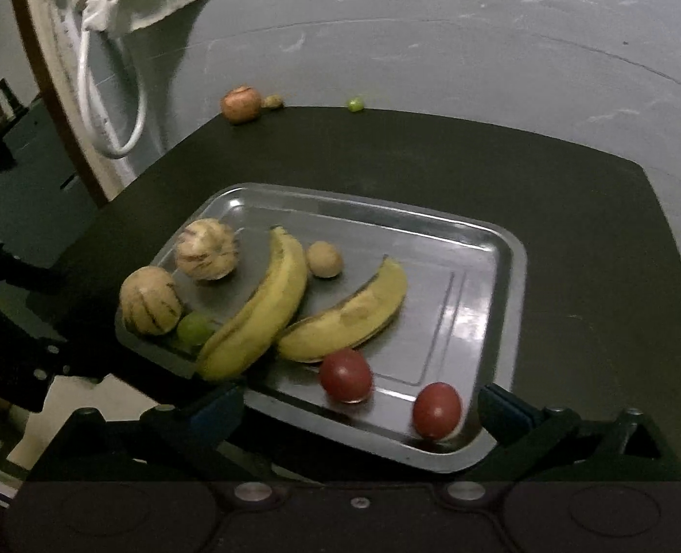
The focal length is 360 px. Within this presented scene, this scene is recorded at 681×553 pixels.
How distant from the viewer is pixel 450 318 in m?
0.25

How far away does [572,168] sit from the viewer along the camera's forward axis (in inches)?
14.30

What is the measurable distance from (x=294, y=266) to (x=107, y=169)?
684mm

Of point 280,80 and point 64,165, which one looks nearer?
point 280,80

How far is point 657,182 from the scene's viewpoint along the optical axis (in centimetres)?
37.2

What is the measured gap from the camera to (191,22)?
49.3 cm

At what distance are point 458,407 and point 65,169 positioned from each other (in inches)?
48.47

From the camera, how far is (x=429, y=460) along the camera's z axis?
171 millimetres

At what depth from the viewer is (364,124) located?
475 mm

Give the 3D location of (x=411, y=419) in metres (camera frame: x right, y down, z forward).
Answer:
(0.039, 0.079, 0.189)

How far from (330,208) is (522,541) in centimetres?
31.7

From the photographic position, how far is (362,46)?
449 millimetres

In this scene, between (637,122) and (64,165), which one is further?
(64,165)

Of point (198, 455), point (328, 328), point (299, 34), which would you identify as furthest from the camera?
point (299, 34)

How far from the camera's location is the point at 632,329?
0.22 meters

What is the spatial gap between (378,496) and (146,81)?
793 mm

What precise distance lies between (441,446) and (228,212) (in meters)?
0.30

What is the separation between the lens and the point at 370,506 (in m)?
0.05

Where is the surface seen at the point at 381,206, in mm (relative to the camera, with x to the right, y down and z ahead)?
(35, -61, 316)

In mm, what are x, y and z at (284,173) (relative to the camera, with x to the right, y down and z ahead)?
(-65, -119, 409)

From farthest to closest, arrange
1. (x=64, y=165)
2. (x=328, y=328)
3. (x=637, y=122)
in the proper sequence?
(x=64, y=165) → (x=637, y=122) → (x=328, y=328)

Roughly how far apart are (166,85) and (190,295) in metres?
0.57

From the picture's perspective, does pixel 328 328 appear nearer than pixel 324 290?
Yes
